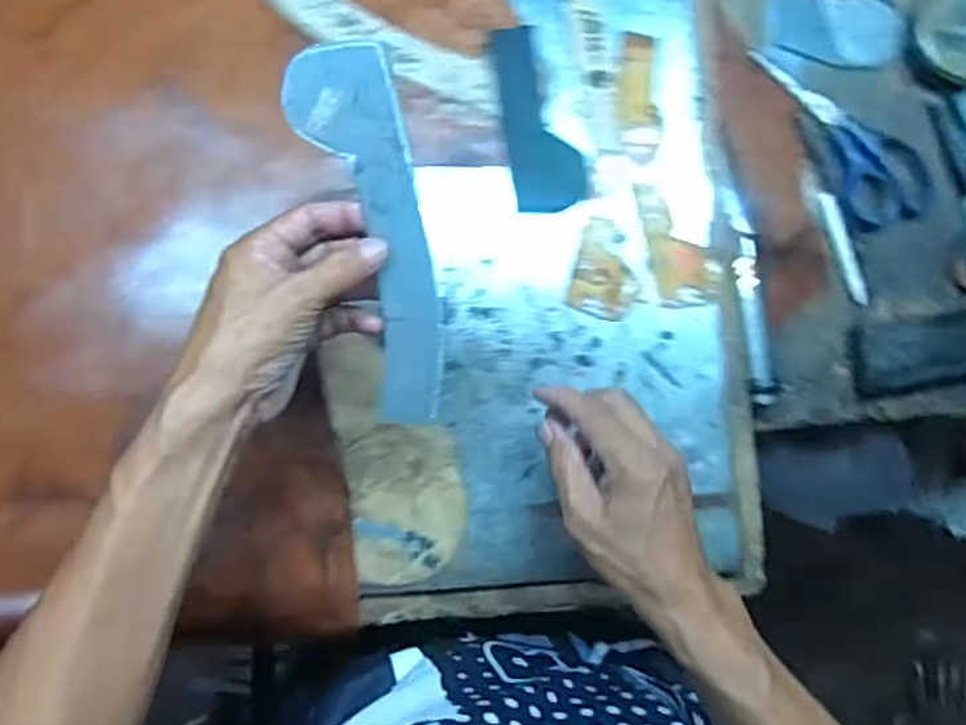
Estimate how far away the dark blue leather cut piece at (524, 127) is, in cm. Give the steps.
Endpoints: (518, 26), (555, 213)
Physical size ≈ 13.5 cm
Apparent size = √((555 − 518)² + (213 − 26)²) = 191 px
Focal length ≈ 760 px
Distance = focal length × physical size ÷ apparent size = 760 × 13.5 ÷ 191 = 53.7 cm
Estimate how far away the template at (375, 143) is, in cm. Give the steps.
Endpoints: (324, 44), (420, 423)
Physical size ≈ 20.9 cm
Apparent size = √((420 − 324)² + (423 − 44)²) = 391 px
Distance = focal length × physical size ÷ apparent size = 760 × 20.9 ÷ 391 = 40.6 cm
